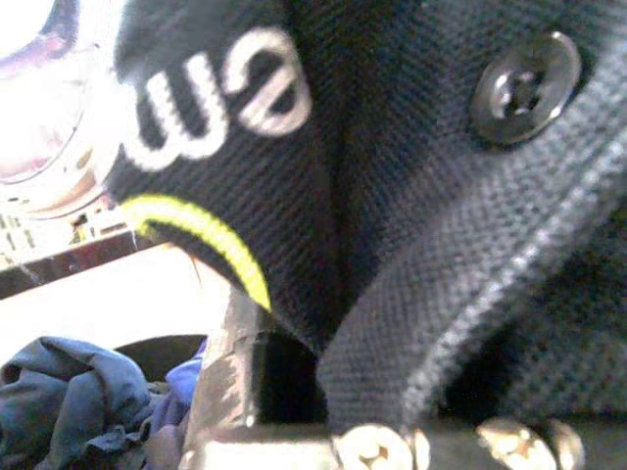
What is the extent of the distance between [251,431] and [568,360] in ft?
0.18

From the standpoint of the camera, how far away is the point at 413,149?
0.06 metres

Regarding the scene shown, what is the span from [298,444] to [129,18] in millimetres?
73

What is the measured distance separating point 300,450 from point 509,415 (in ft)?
0.11

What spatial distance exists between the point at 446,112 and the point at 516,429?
5.2 centimetres

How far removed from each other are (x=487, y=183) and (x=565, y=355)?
30 mm

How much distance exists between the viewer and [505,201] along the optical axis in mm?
61

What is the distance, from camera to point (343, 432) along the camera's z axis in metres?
0.07

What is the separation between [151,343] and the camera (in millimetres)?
420

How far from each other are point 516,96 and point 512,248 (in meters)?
0.02

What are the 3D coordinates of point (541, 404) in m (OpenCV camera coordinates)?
(0.038, 0.029, 0.062)

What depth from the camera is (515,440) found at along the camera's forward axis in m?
0.06

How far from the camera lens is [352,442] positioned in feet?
0.20

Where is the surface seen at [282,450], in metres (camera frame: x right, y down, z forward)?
(-0.004, 0.035, 0.061)

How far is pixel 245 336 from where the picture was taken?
2.62 inches

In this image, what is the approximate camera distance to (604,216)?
0.06 m

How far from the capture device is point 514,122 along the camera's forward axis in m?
0.06

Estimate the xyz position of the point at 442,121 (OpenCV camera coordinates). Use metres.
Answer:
(0.021, -0.016, 0.061)
